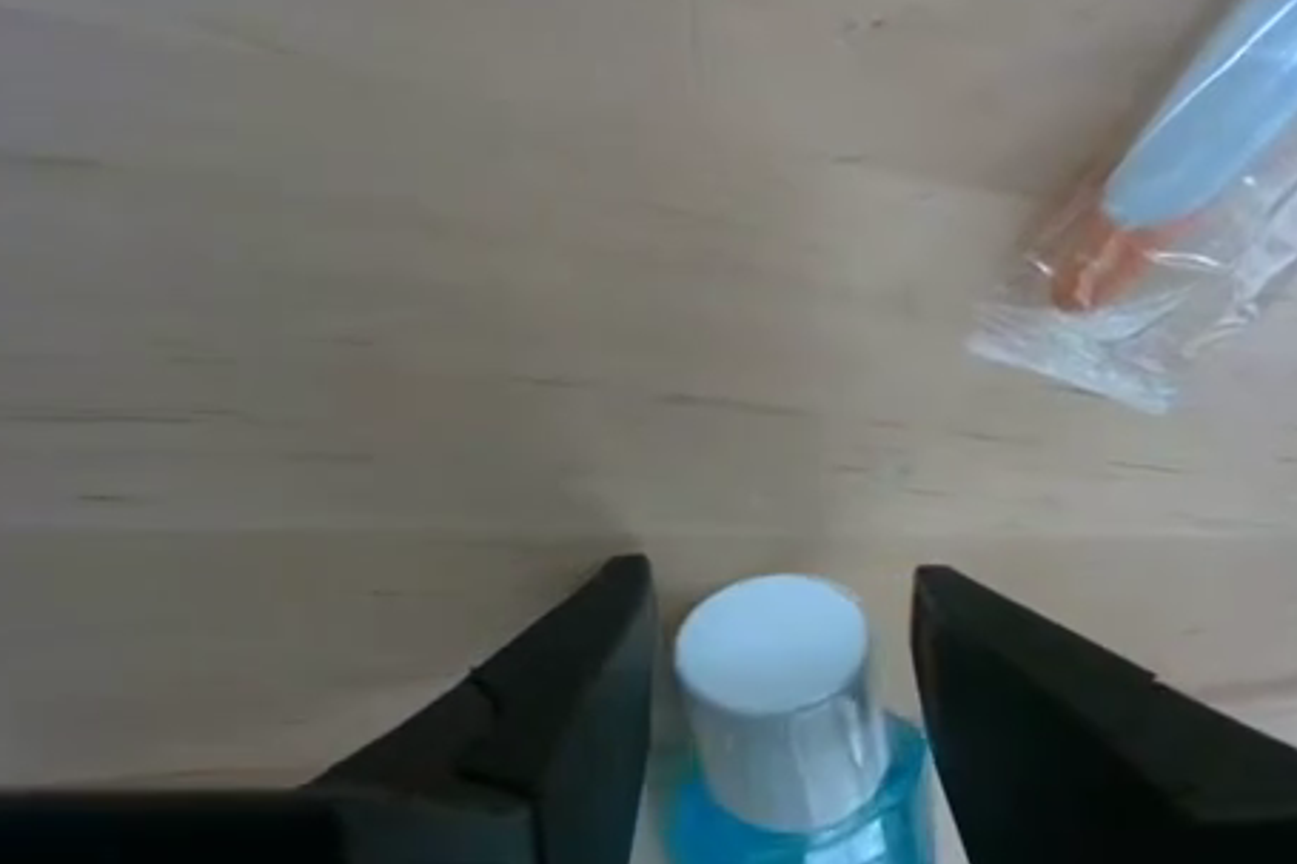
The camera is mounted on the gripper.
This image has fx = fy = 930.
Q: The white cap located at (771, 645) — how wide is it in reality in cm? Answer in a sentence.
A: Edge to edge, the white cap located at (771, 645) spans 2.0cm.
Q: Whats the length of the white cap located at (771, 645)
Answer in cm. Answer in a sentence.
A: The actual length of the white cap located at (771, 645) is close to 2.8cm.
